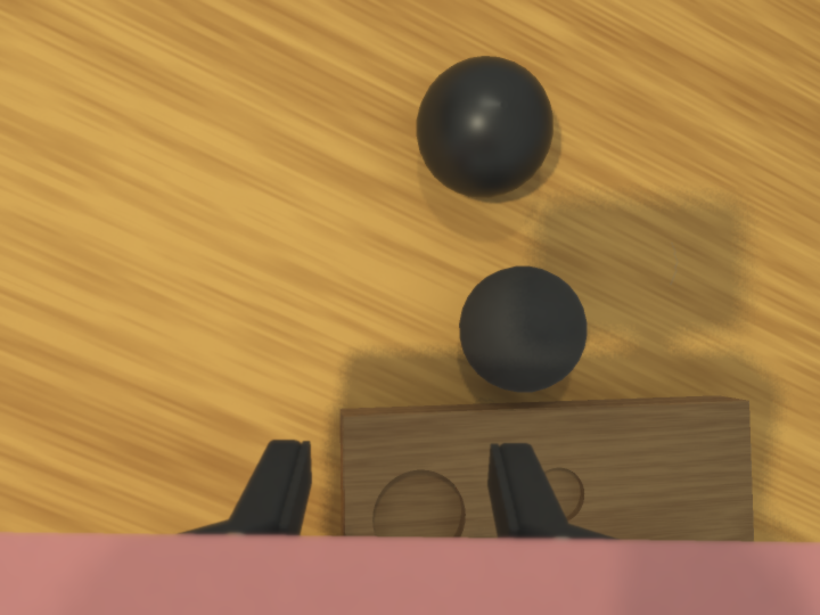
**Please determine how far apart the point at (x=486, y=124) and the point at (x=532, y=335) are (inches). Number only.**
2.4

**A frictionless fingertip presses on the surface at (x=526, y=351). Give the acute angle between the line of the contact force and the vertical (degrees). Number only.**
24

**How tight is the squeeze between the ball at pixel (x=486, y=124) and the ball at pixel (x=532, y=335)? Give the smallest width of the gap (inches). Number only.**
0.9

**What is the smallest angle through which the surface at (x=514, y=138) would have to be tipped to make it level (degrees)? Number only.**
24

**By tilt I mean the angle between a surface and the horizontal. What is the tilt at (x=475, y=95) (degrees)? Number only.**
23

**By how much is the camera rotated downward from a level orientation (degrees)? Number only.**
81

